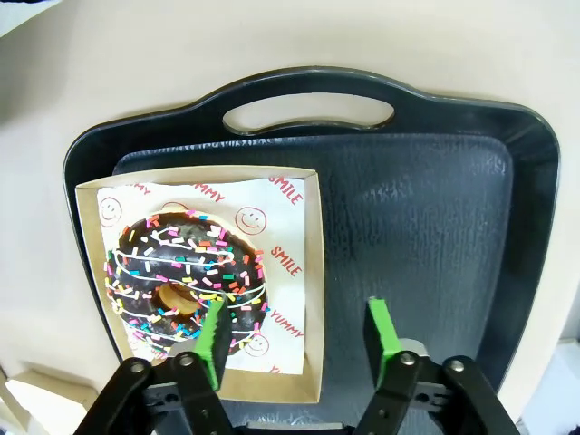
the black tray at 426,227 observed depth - 18.2 cm
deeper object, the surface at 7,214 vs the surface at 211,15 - the surface at 7,214
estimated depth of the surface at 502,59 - 14.8 cm
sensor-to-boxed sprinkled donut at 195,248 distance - 15.2 cm
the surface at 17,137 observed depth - 17.9 cm
